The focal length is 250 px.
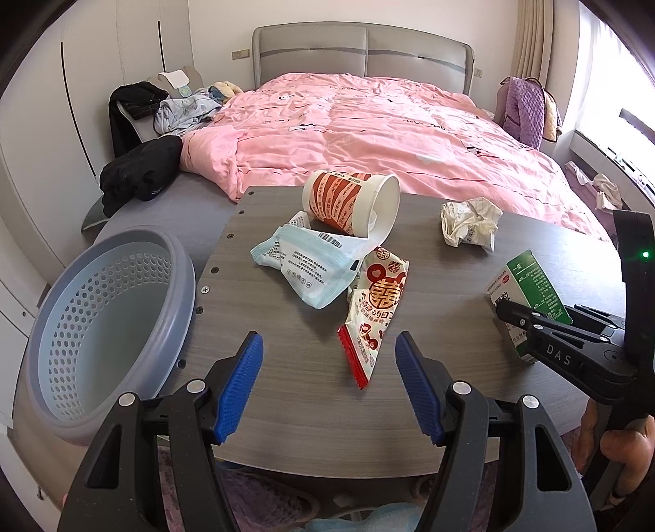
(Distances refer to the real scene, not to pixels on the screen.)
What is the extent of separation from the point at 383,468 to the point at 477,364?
0.357 feet

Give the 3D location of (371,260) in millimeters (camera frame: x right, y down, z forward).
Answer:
(35, -15, 205)

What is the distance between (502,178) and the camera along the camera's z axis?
0.537 m

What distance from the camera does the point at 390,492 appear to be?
0.504 metres

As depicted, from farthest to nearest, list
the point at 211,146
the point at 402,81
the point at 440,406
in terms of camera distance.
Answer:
the point at 402,81
the point at 211,146
the point at 440,406

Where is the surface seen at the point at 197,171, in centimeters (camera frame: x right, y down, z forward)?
(-35.7, -29.4, 57.5)

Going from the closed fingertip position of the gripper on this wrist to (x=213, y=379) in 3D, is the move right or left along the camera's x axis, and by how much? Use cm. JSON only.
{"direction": "left", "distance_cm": 4.1}

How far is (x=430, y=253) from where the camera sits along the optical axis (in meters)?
0.242

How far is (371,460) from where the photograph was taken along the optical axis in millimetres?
131

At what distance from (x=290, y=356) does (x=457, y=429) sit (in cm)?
13.8

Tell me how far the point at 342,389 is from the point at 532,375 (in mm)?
171

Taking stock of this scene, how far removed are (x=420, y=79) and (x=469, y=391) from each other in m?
2.302

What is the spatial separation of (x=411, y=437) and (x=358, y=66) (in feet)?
7.413

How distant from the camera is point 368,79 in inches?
58.75

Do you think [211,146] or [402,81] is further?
[402,81]

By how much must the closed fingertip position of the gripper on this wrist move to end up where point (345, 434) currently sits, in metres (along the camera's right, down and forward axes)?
(0.011, 0.066, 0.012)

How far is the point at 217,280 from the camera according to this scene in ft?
0.718

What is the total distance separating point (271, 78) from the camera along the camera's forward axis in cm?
157.7

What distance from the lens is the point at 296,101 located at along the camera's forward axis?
1.013 metres

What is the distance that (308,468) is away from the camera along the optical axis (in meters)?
0.127

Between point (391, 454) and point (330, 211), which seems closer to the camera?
point (391, 454)

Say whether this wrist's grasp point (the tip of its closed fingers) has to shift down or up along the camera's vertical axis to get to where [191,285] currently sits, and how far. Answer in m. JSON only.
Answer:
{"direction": "up", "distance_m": 0.029}

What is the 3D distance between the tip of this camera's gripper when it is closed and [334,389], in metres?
0.052

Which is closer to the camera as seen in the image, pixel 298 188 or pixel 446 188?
pixel 298 188

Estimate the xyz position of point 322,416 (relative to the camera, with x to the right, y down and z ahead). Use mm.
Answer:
(-4, 91, 150)

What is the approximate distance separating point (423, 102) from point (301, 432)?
1.715 meters

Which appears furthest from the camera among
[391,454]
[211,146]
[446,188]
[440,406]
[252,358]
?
[211,146]
